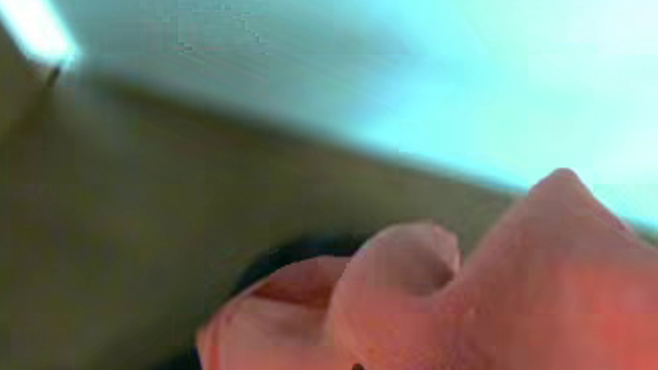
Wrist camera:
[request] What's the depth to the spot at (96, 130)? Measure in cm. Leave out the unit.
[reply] 63.8
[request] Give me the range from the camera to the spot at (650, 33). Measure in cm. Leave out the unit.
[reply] 34.8
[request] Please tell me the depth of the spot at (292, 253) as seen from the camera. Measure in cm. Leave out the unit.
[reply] 48.9
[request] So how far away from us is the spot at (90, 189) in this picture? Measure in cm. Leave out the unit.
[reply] 60.0
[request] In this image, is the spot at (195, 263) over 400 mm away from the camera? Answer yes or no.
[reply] yes
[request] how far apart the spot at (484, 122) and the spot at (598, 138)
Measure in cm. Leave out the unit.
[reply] 8.2
